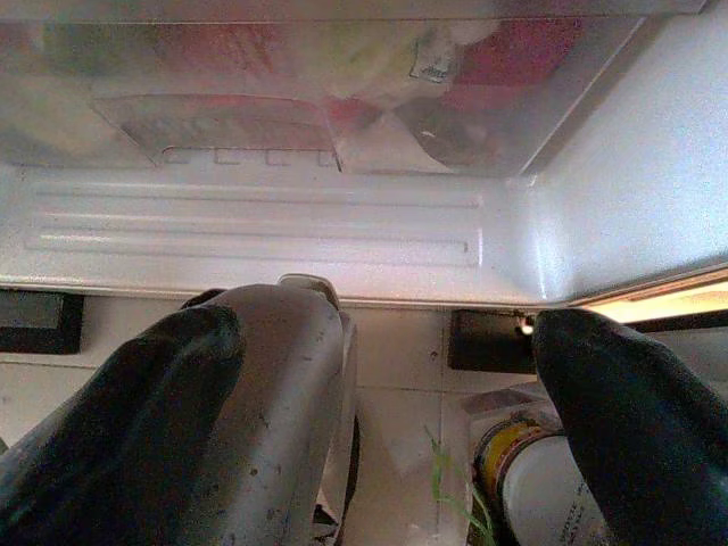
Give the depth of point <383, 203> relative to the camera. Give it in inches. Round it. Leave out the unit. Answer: 17
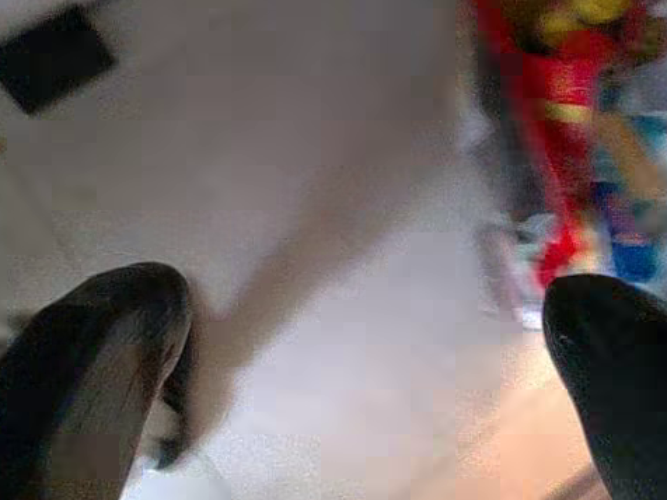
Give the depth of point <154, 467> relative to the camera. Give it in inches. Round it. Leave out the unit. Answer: 25
